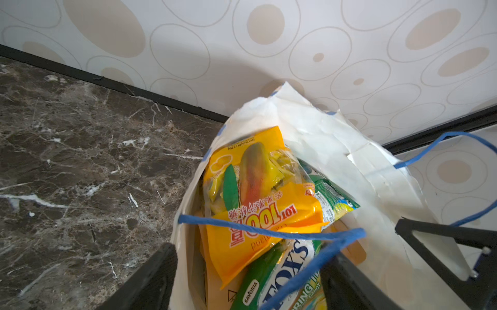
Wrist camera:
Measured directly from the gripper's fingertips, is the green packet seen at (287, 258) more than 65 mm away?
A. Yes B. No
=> A. Yes
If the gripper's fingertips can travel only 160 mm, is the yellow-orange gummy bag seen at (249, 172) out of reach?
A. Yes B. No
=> B. No
